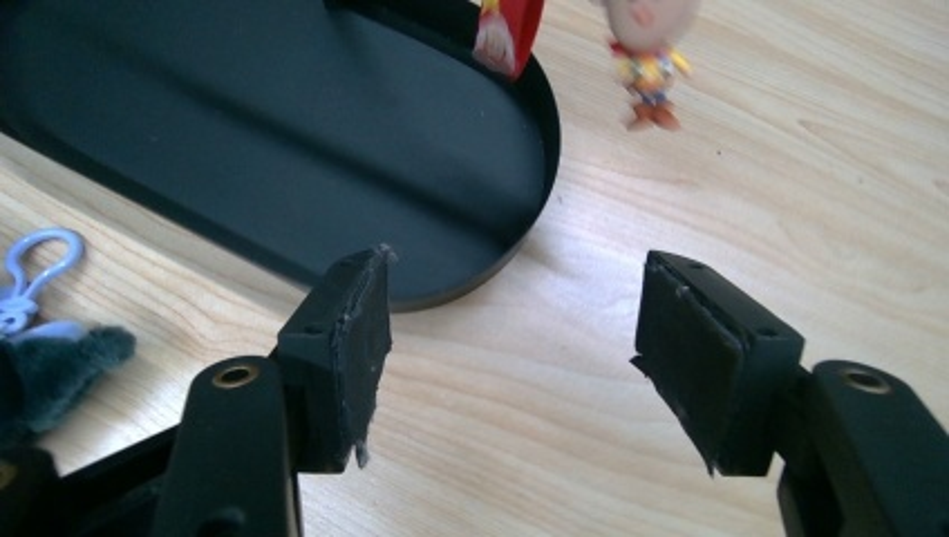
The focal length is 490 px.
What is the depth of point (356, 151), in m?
0.236
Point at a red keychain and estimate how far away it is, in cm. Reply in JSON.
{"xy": [509, 34], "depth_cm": 18.7}
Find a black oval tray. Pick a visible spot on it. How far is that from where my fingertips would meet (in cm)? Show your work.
Where the fingertips would meet: pixel (512, 296), depth ≈ 11.2 cm
Black oval tray: pixel (278, 135), depth ≈ 23.6 cm
Ahead = object depth - fingertip depth = 23.6 - 11.2 = 12.4 cm
Right of the fingertips ≈ -10.4 cm
Down from the fingertips ≈ -7.1 cm
Distance = √(ahead² + right² + down²) = √(12.4² + (-10.4)² + (-7.1)²) = 17.7 cm
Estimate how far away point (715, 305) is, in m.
0.077
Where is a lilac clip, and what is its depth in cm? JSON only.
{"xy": [36, 262], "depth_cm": 21.6}
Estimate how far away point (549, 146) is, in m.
0.235
